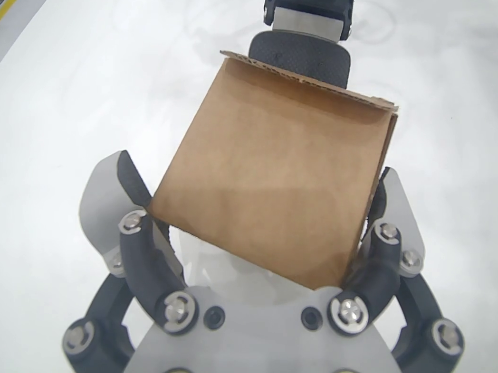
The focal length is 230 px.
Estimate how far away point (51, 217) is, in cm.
16.6
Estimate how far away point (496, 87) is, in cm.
21.8
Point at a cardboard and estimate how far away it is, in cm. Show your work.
Pixel: (272, 174)
Edge pixels: (191, 124), (369, 204)
Size in pixels = sqrt((369 - 191)^2 + (204 - 124)^2) = 195 px
Actual size: about 8.5 cm
Distance = focal length * actual size / size in pixels = 230 * 8.5 / 195 = 10.0 cm
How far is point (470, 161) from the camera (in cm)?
18.7
